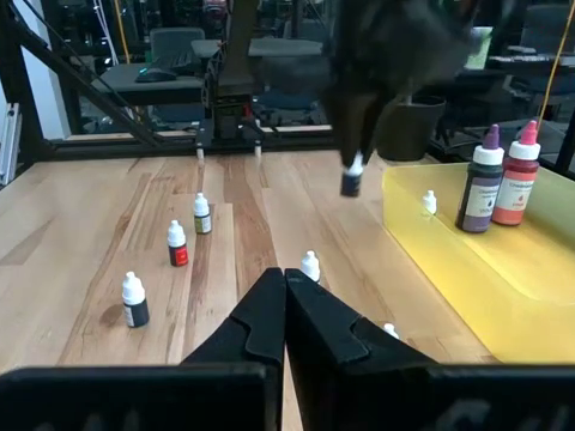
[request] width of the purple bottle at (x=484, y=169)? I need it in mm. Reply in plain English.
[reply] The purple bottle at (x=484, y=169) is approximately 36 mm in width.
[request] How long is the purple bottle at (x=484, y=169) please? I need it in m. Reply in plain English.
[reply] The longest side of the purple bottle at (x=484, y=169) is approximately 0.120 m.
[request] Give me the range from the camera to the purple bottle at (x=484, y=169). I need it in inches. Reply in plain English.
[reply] Seen from the camera, the purple bottle at (x=484, y=169) lies at a depth of 16.5 in.
